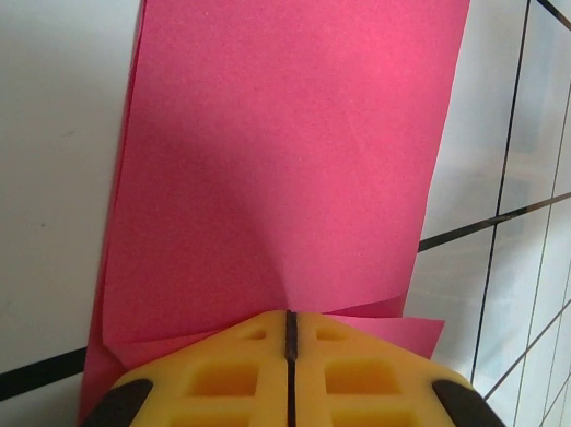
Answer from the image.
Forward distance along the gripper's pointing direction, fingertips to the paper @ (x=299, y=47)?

Estimated 2.1 cm.

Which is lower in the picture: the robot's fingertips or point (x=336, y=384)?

Point (x=336, y=384) is lower in the picture.

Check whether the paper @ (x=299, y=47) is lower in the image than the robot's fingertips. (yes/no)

No.

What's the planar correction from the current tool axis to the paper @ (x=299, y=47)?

It's 0.1 cm right and 5.7 cm up.

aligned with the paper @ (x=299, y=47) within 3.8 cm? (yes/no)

no

